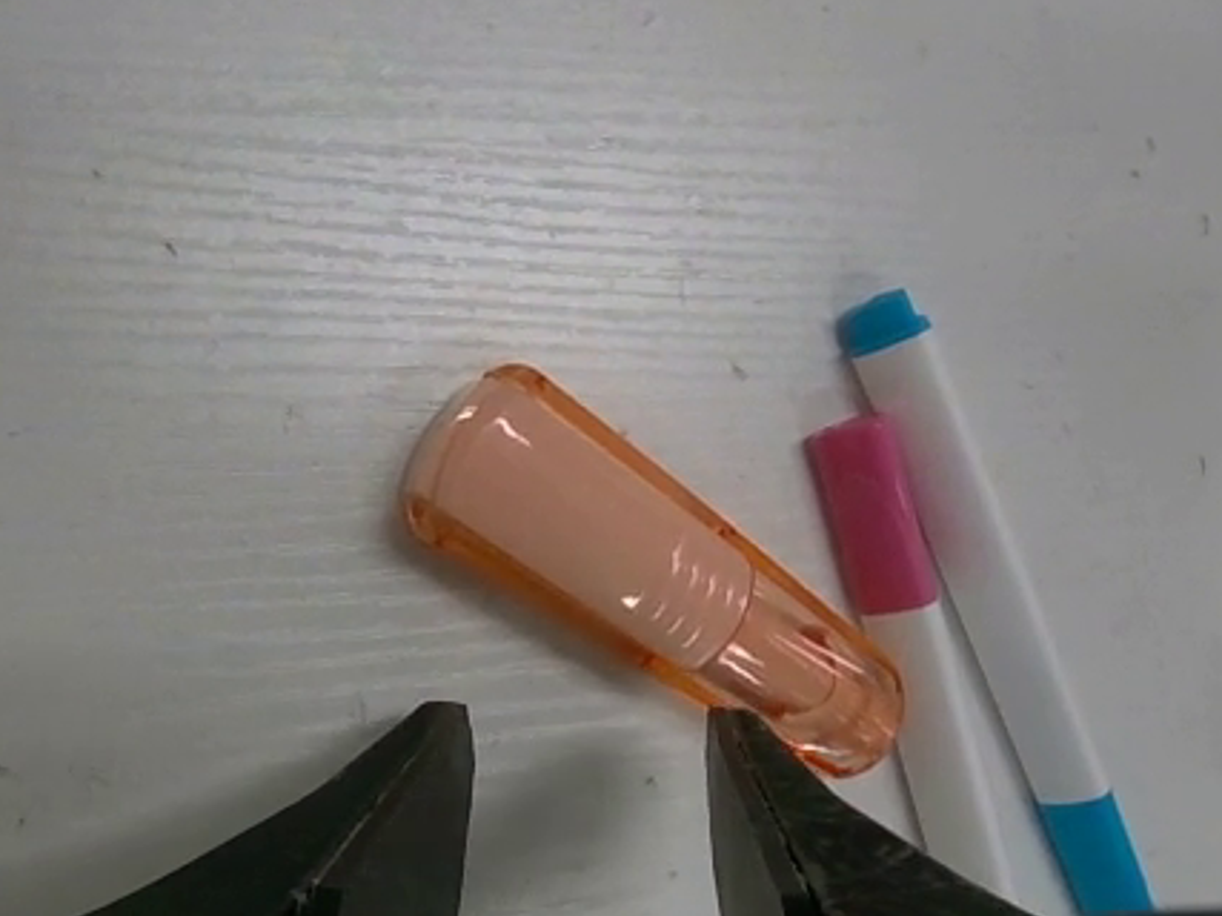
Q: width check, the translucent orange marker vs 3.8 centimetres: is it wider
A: No
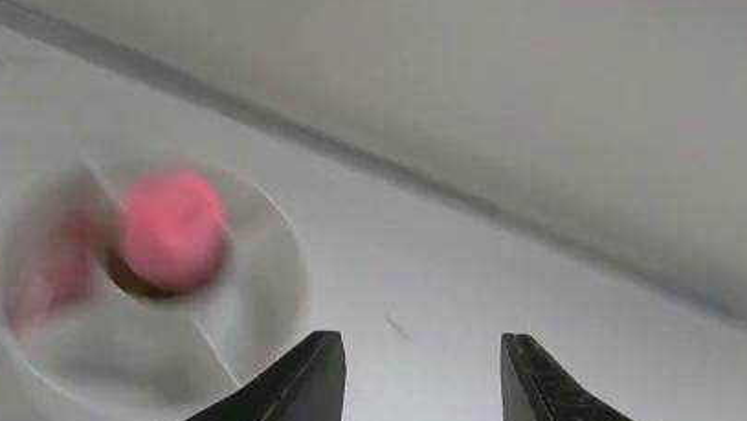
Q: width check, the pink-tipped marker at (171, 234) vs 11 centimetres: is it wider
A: No
